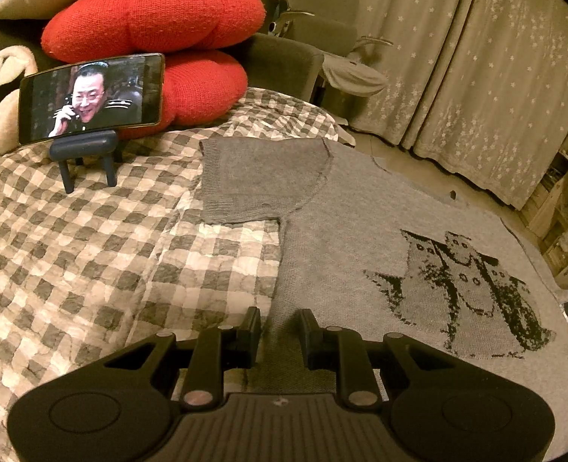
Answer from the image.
Q: From this vantage point, how far off is the red cushion at (157, 22)?
A: 23.4 centimetres.
Q: Which is the closer of the two, the stand at (85, 146) or pixel (332, 418)?
A: Pixel (332, 418).
Q: Is the checked bedspread at (88, 259) less than 40 centimetres from the camera? (yes/no)
A: Yes.
Q: Compute the depth of pixel (177, 276) in camera coordinates.
A: 17.9 centimetres.
Q: Could you estimate how far pixel (68, 101) is from the camera?
A: 19.2 centimetres.
